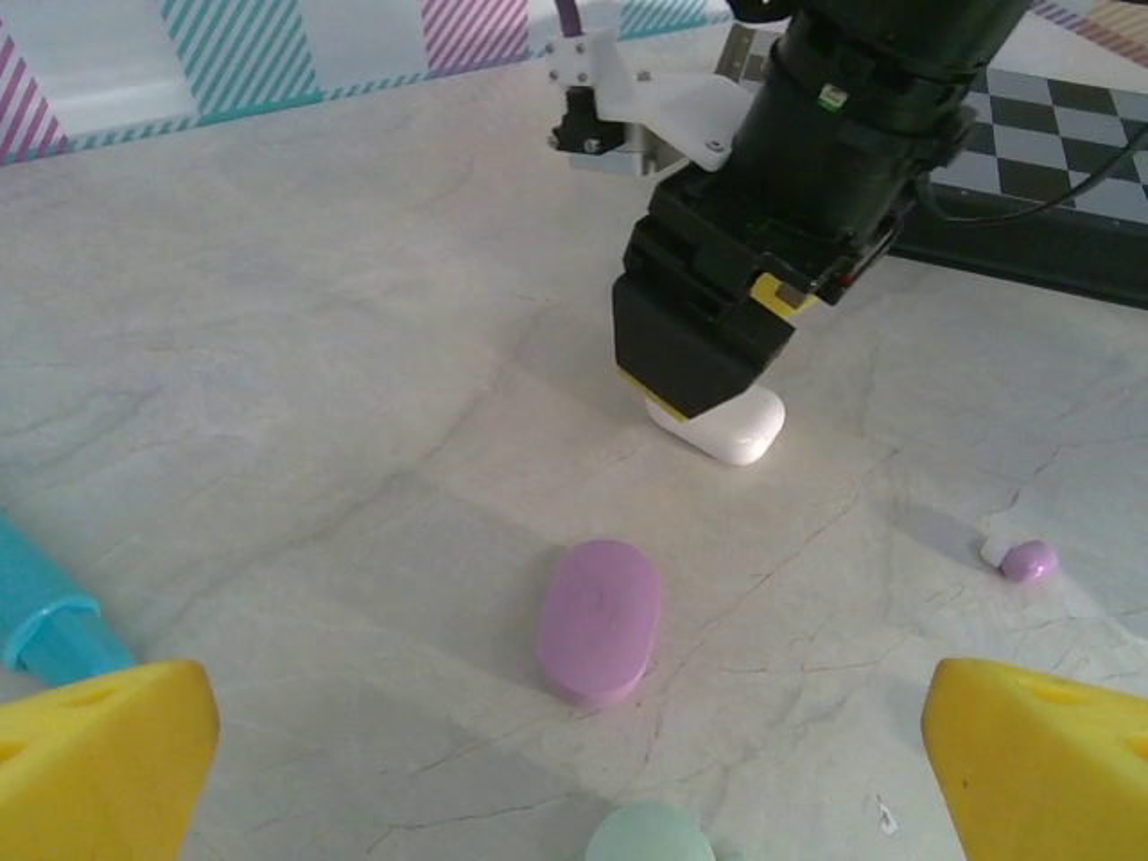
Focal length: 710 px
From end to end, how long is the lilac case? Roughly is fine.
Answer:
around 2 in
